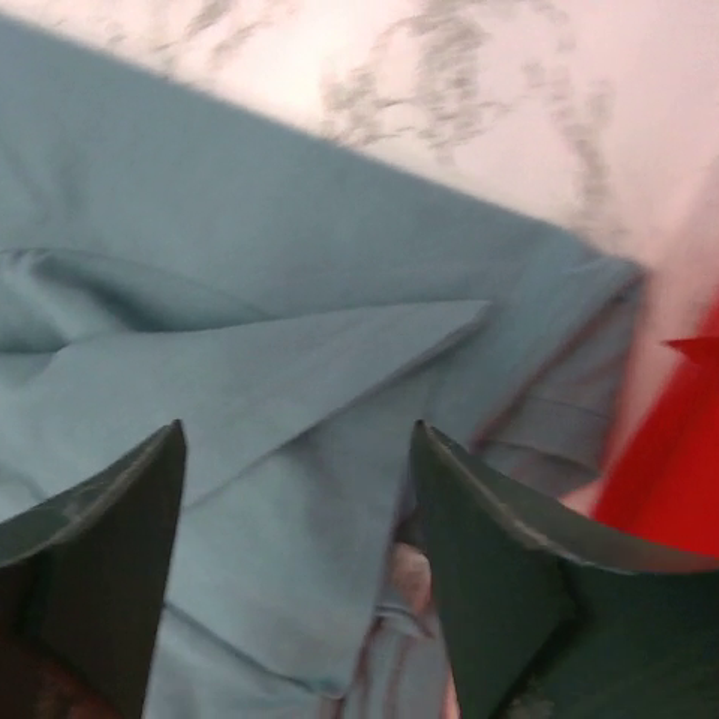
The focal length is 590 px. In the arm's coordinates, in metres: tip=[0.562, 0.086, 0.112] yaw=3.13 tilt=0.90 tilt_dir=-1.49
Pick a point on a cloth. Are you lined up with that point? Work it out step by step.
Cloth: pixel (83, 255)
Where the gripper would land if lowered vertically: (325, 417)
Error right in the picture ≈ -0.108 m
Error up in the picture ≈ 0.072 m
Picture right, in the arm's axes = (cos(yaw), sin(yaw)) = (cos(3.13), sin(3.13)) = (-1.000, 0.012)
Picture up, in the arm's axes = (-sin(yaw), cos(yaw)) = (-0.012, -1.000)
Move = error right × picture right + error up × picture up = -0.108 × (-1.000, 0.012) + 0.072 × (-0.012, -1.000) = (0.107, -0.073) m
Target = tip + move = (0.562, 0.086) + (0.107, -0.073) = (0.669, 0.013) m
Length of the move = √(0.107² + (-0.073)²) = 0.130 m
Lined up (within 0.02 m)? 0.130 ≥ 0.02, so no
